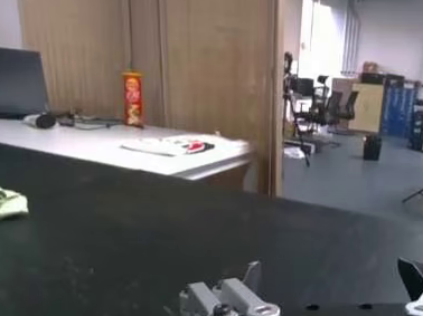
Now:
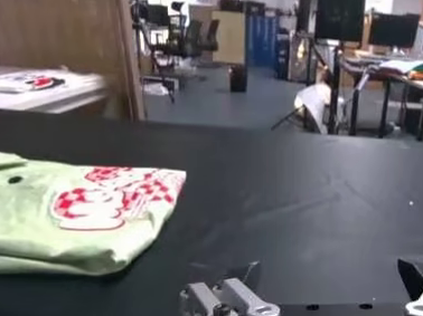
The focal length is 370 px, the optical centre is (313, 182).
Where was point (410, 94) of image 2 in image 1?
out of view
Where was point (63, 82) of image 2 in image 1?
[213, 147]
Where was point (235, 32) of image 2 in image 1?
[372, 103]
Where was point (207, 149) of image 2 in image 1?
[353, 249]
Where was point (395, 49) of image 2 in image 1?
out of view
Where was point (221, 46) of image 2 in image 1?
[357, 115]
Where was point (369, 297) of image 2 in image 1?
out of view
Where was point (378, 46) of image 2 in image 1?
out of view
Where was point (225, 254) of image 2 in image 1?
out of view
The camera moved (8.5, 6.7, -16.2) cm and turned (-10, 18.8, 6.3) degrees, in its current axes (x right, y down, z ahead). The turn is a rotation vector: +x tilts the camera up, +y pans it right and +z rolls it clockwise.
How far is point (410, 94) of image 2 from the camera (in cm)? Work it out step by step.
Match in image 1: out of view, so can't triangulate
Depth by eye ≈ 401.2 cm
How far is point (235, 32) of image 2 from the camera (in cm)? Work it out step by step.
Match in image 1: (372, 103)
Lens distortion: small
Without the rotation = (372, 103) rotated by (10, -18.8, -6.3) degrees = (236, 31)
Parallax in x = 236 - 235 = 1 px, too small to triangulate
Depth by eye ≈ 704.8 cm
